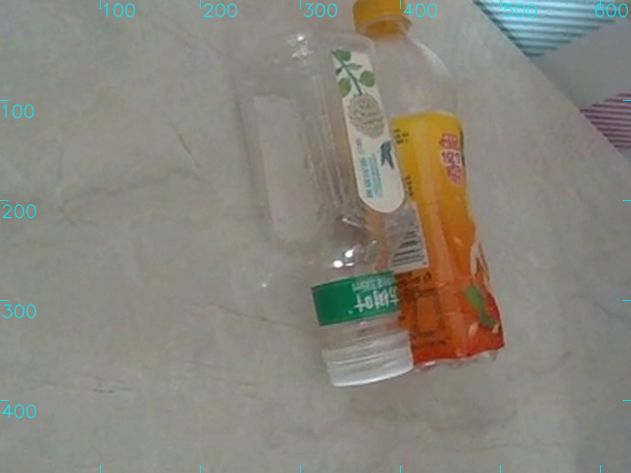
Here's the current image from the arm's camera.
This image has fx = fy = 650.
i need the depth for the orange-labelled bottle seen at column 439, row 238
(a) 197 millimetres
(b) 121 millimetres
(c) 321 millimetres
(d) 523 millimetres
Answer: (c) 321 millimetres
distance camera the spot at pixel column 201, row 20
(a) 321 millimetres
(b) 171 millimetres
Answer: (a) 321 millimetres
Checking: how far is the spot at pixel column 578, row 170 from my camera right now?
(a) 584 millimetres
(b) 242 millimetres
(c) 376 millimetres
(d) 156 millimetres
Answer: (a) 584 millimetres
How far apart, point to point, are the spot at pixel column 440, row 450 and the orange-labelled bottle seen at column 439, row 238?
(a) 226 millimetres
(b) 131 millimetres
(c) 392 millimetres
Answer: (b) 131 millimetres
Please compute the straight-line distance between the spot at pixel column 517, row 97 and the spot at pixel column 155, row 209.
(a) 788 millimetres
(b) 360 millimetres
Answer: (b) 360 millimetres
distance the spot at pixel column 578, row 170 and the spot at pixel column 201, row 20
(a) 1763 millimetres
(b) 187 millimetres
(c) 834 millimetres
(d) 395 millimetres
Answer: (d) 395 millimetres
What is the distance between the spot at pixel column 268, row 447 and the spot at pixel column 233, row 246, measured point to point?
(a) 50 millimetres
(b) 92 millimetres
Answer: (b) 92 millimetres
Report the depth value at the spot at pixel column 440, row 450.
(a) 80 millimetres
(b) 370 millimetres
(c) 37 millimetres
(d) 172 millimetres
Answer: (b) 370 millimetres
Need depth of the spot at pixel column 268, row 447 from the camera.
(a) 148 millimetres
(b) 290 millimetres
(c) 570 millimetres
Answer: (b) 290 millimetres
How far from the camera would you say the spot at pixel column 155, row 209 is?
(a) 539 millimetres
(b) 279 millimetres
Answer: (b) 279 millimetres
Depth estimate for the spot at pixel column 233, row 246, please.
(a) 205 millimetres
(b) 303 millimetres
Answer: (b) 303 millimetres
